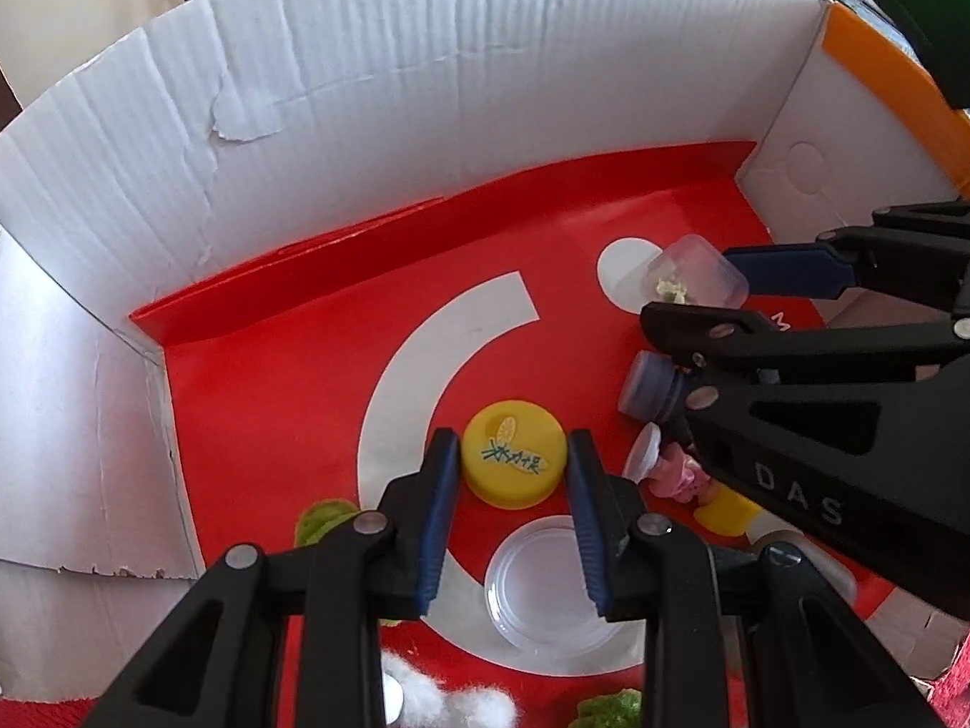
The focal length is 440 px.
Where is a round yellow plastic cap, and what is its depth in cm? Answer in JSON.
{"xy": [511, 464], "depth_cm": 11.6}
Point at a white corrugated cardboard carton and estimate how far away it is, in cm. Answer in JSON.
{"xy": [439, 50], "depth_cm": 9.9}
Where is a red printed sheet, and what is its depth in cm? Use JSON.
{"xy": [281, 377], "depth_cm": 13.2}
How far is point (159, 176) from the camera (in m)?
0.090
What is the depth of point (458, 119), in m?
0.122
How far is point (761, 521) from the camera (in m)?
0.112
